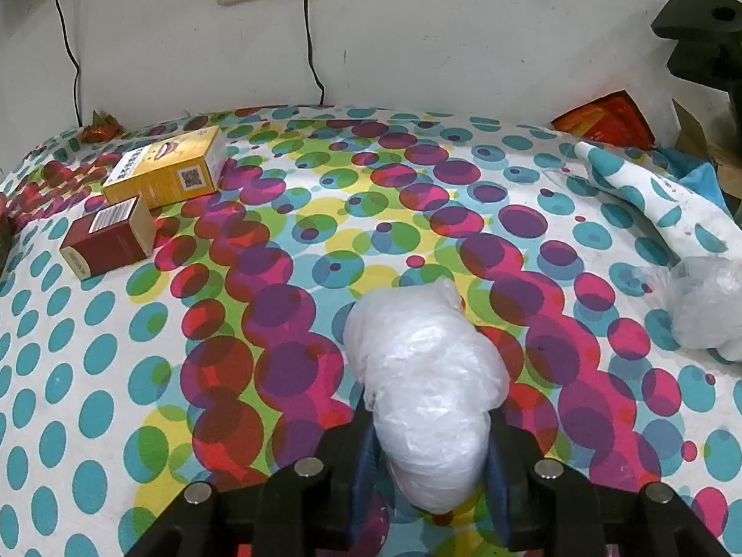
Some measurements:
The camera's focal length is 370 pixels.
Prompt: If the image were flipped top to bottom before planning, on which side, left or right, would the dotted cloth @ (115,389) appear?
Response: Left

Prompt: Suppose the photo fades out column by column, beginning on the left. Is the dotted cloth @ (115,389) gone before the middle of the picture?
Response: Yes

